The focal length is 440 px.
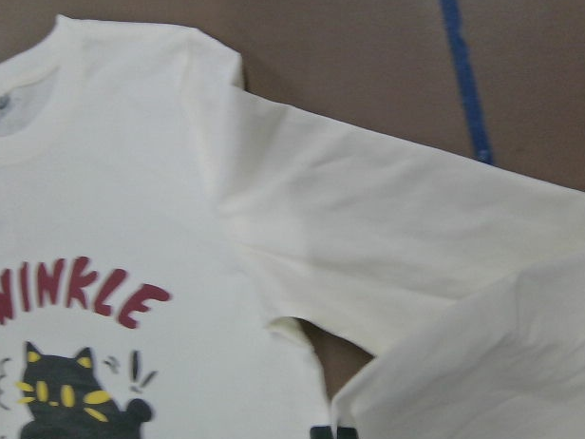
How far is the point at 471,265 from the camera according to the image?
280 millimetres

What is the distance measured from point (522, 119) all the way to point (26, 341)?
17.54 inches

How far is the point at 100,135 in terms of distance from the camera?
14.54 inches

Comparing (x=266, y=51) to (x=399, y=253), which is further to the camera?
(x=266, y=51)

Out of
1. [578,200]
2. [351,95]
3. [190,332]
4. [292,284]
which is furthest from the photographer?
[190,332]

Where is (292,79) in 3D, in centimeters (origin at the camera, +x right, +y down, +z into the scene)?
(0.0, -10.0, 31.2)

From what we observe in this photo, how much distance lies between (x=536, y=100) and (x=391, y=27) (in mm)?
101

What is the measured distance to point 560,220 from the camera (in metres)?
0.261

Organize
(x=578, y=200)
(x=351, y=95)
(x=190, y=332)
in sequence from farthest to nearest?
(x=190, y=332)
(x=351, y=95)
(x=578, y=200)

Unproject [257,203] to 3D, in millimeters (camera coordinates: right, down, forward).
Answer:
(-26, -12, 326)

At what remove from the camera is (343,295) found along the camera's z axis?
1.011 ft

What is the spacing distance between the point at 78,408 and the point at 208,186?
9.22 inches

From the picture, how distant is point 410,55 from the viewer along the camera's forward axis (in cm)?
28.5

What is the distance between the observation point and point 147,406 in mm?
364

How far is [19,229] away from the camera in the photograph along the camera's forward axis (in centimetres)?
40.5

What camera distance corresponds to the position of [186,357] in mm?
348

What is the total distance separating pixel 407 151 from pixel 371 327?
122 mm

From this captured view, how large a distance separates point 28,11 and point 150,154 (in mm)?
181

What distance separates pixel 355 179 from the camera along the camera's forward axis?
301mm

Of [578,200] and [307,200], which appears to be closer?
[578,200]

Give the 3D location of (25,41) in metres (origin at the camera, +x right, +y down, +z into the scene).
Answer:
(-0.239, -0.159, 0.391)

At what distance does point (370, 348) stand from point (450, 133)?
15.3 centimetres
